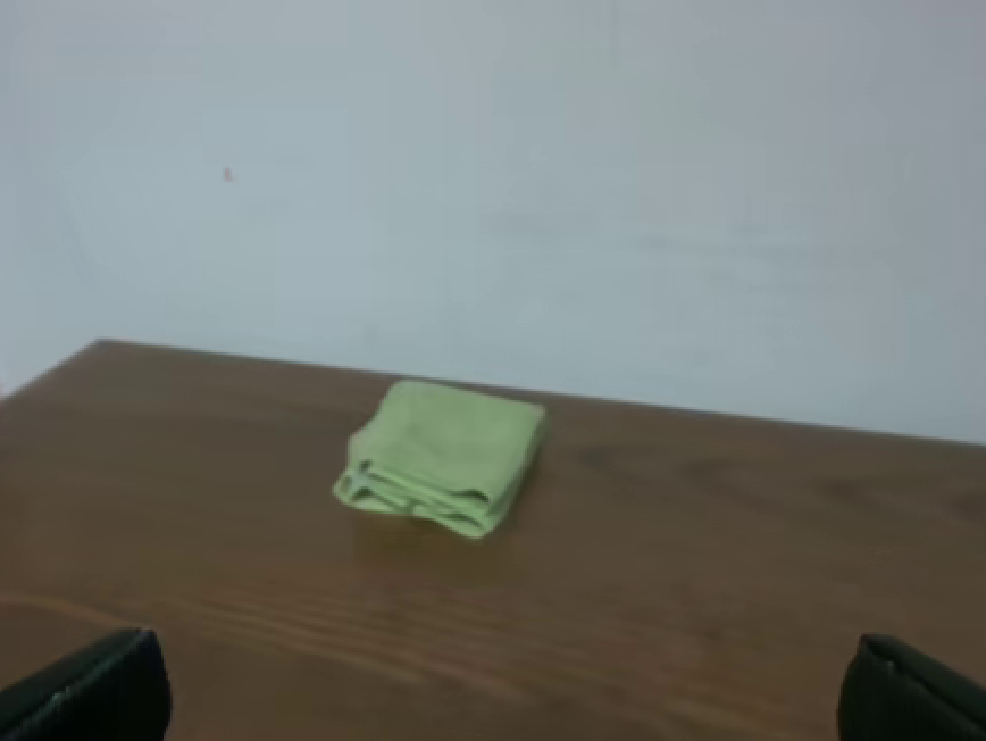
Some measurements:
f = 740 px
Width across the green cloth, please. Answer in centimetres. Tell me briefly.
The span of the green cloth from edge to edge is 12.7 centimeters.
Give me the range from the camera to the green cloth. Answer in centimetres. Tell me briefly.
In this image, the depth of the green cloth is roughly 54.2 centimeters.
